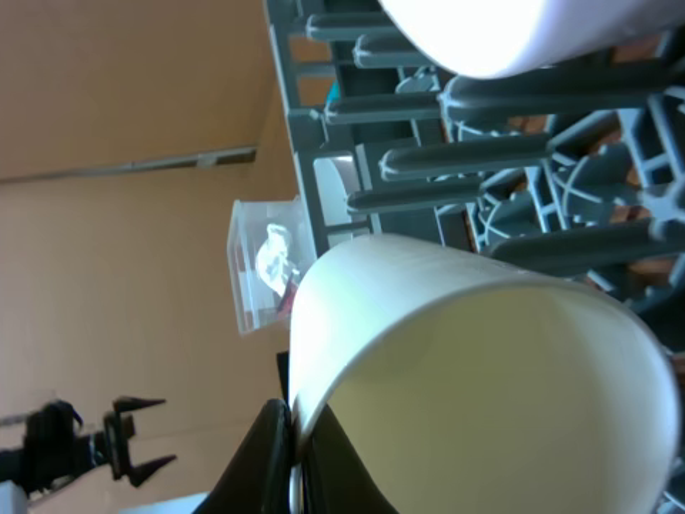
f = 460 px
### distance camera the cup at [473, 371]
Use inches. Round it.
6 inches

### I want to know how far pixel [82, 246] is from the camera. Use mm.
1086 millimeters

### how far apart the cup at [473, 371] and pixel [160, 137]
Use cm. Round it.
102 centimeters

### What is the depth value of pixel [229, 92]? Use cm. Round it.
87 centimeters

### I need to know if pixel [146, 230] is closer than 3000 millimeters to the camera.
Yes

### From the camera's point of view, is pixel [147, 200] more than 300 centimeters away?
No

